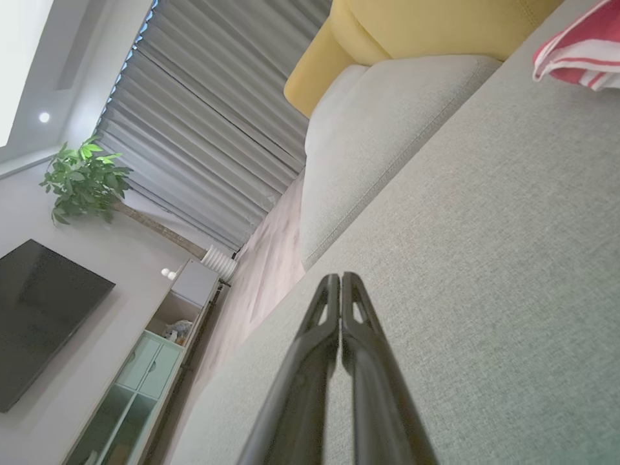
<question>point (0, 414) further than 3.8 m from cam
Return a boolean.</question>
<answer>false</answer>
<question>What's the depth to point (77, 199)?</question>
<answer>3.10 m</answer>
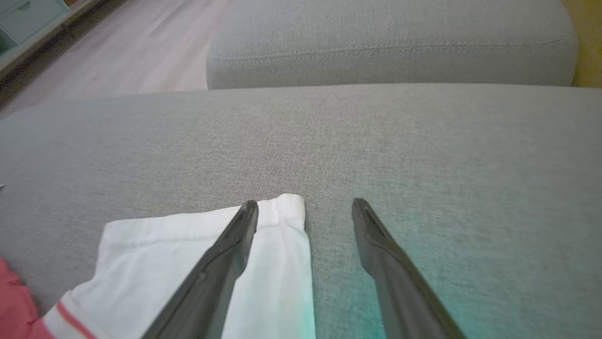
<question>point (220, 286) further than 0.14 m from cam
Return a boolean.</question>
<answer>false</answer>
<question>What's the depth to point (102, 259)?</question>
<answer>0.14 m</answer>
